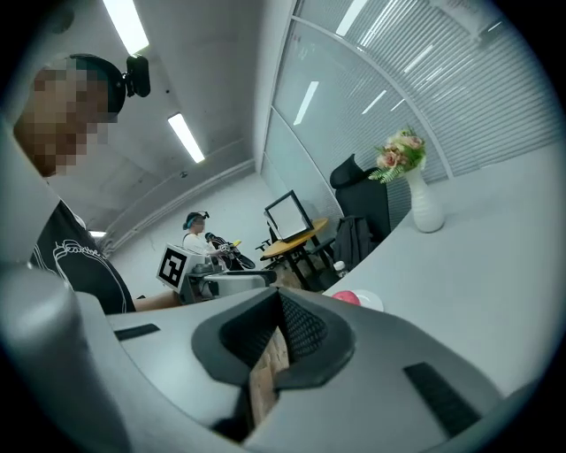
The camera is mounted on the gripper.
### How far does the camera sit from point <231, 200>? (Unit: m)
3.61 m.

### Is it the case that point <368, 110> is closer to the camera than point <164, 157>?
Yes.

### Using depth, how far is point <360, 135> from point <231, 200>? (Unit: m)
3.44 m.

